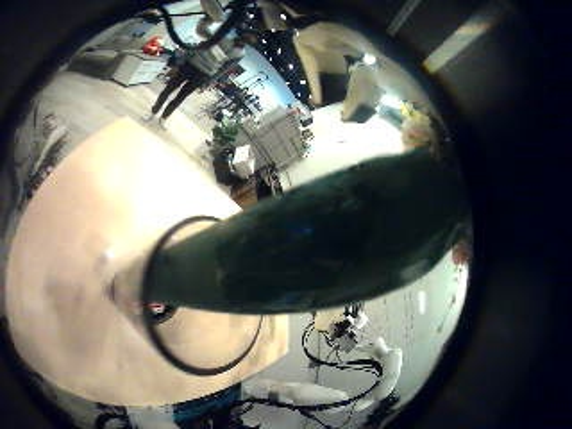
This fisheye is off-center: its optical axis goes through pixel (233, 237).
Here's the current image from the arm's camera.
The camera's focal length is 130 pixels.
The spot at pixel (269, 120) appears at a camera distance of 147.6 centimetres.
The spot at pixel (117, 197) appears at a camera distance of 23.7 centimetres.
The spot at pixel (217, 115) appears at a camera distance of 252.4 centimetres.
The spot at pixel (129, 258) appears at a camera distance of 23.5 centimetres.
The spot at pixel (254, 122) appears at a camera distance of 152.1 centimetres.
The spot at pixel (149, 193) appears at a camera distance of 30.9 centimetres.
